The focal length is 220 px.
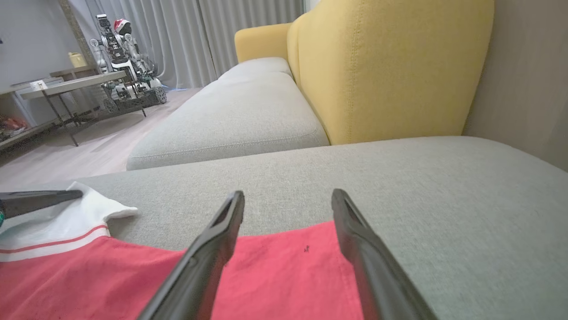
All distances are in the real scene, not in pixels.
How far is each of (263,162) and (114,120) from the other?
2.722m

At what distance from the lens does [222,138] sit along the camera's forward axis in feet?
1.877

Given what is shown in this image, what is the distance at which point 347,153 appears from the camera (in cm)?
36.5

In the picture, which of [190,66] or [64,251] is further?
[190,66]

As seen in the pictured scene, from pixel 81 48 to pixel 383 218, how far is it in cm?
388.8

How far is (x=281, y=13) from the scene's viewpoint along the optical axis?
305.9 centimetres

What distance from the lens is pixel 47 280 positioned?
0.178m

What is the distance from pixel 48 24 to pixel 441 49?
3.874 meters

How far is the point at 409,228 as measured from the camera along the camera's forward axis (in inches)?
8.25

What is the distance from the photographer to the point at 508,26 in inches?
15.29

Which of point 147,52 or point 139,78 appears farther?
point 147,52

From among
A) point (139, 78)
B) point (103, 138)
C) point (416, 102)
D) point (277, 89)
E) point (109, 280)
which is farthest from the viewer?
point (139, 78)

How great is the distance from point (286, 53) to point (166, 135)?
2.317 m

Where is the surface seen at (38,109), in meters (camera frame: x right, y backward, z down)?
(-2.254, -1.896, -0.631)

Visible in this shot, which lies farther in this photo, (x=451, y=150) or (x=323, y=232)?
(x=451, y=150)

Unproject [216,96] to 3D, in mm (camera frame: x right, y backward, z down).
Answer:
(-273, -879, -329)

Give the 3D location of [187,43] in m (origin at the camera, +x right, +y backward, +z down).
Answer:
(-1.445, -3.227, -2.015)

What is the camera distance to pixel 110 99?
2.492 meters

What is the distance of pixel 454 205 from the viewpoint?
22.9 centimetres

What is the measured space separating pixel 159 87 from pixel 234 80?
7.341ft

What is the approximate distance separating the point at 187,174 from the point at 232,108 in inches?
16.12

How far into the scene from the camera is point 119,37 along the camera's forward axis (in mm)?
2295

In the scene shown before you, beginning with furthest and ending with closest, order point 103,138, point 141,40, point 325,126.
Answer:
point 141,40
point 103,138
point 325,126
